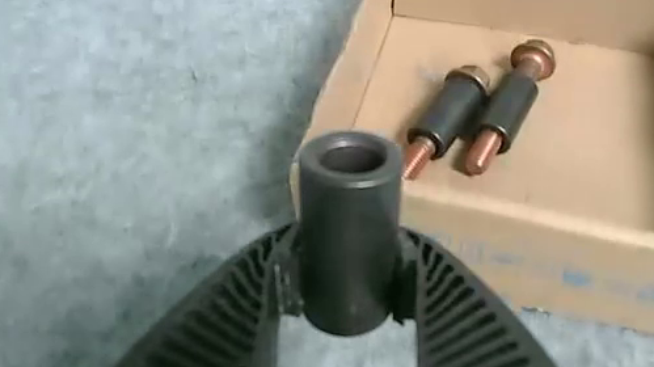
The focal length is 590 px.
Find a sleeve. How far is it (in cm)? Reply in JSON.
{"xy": [347, 206], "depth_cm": 10.3}
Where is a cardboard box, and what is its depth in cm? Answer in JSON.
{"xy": [562, 258], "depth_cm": 17.4}
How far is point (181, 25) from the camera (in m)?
0.30
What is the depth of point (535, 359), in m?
0.09
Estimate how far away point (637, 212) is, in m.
0.23
